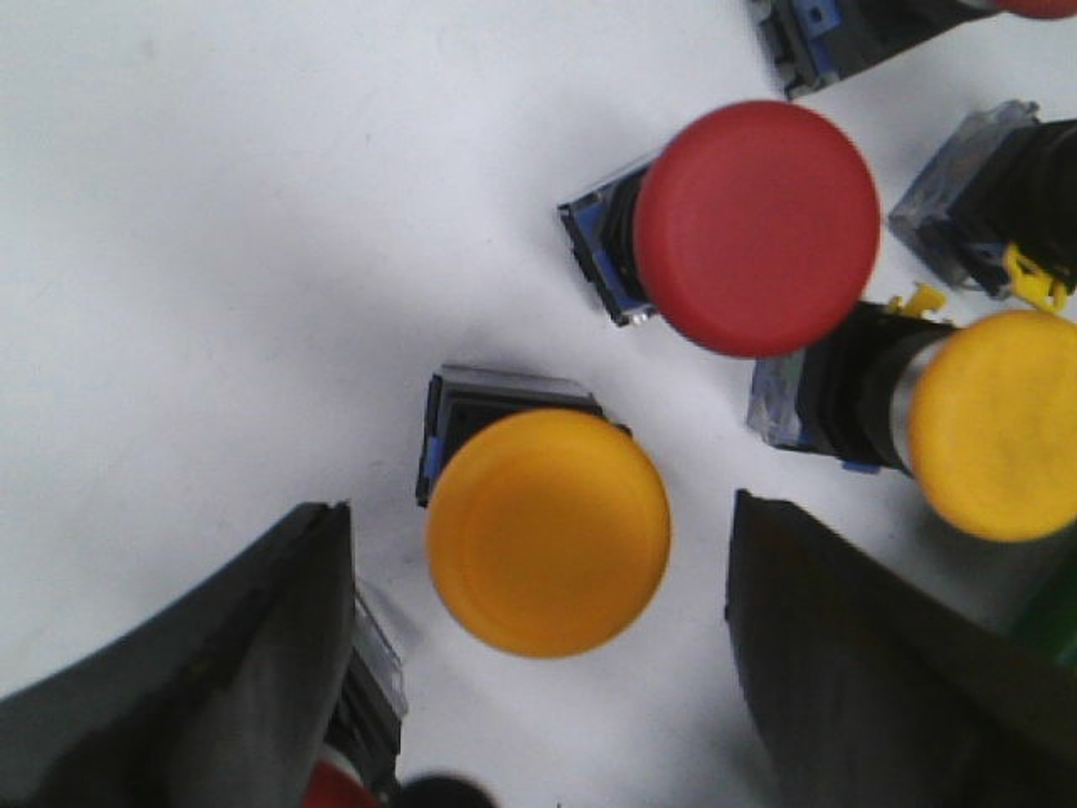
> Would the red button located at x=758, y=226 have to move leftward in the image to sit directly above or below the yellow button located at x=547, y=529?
Yes
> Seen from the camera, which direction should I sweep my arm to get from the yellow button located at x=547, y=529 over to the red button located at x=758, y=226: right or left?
Right
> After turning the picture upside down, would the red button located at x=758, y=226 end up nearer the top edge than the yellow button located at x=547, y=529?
No
